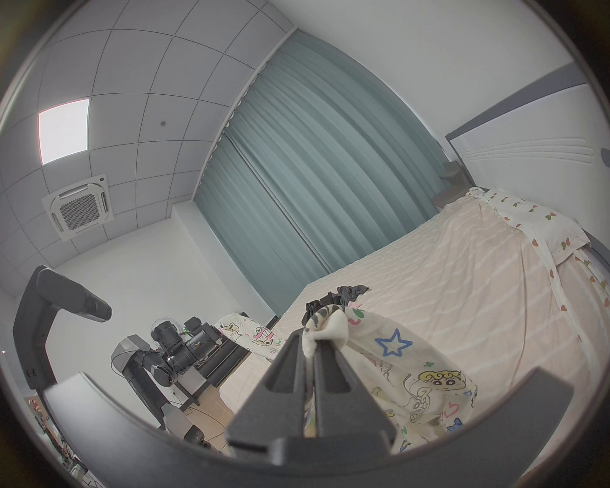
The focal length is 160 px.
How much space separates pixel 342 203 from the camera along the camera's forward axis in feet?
5.489

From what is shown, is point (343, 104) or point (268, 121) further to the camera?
point (268, 121)

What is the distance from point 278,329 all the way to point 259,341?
1.148 m

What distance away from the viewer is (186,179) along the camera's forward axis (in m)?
2.335

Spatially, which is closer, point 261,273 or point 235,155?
point 235,155

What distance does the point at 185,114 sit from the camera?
134.8cm

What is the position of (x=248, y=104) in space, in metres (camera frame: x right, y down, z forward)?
(-0.727, -1.820, 1.663)

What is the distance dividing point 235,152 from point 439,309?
8.640 feet

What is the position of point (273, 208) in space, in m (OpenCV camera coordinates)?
(-0.410, -0.470, 2.092)

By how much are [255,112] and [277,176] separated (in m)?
0.910

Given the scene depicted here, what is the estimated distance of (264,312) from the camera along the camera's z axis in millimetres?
2869

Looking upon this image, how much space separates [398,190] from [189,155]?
2809mm

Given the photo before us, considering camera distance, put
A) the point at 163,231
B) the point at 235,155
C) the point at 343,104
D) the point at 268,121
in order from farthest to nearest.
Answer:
the point at 163,231 → the point at 235,155 → the point at 268,121 → the point at 343,104

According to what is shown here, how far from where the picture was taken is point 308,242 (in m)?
2.041

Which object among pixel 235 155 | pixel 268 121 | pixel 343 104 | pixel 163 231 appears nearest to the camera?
pixel 343 104

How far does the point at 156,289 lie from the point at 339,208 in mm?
3016

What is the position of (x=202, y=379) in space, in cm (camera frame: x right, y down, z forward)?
(-144.2, 189.5, 165.2)

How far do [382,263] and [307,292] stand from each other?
922 millimetres

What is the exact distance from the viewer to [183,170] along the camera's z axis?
2.123 meters

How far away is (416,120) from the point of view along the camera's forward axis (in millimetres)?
1080

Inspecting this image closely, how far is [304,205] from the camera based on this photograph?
187.8 cm

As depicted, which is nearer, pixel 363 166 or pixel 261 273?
pixel 363 166

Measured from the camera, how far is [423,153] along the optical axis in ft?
3.878
